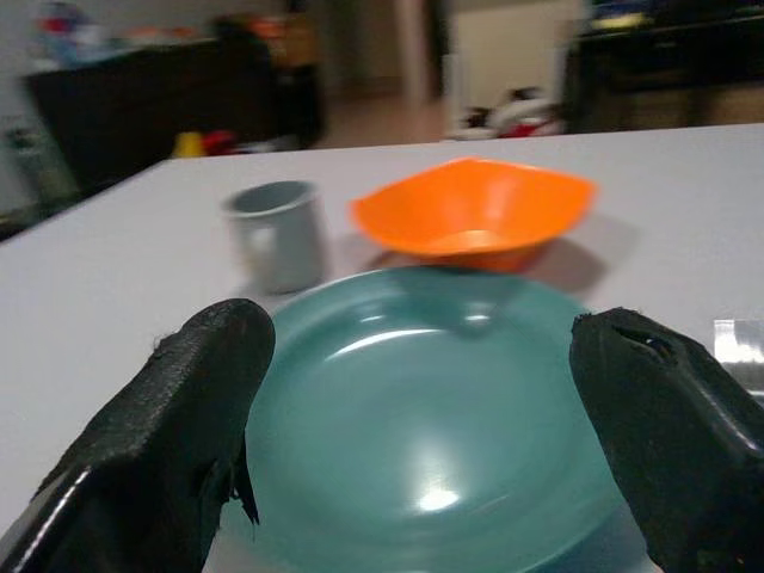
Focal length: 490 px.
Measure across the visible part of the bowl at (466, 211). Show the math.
Real size ~ 18.1 cm
Opposite edges: (360, 199), (575, 224)
Size in pixels = sqrt((575 - 360)**2 + (224 - 199)**2) = 216 px
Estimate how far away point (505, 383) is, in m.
0.283
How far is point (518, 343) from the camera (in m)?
0.304
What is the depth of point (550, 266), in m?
0.408
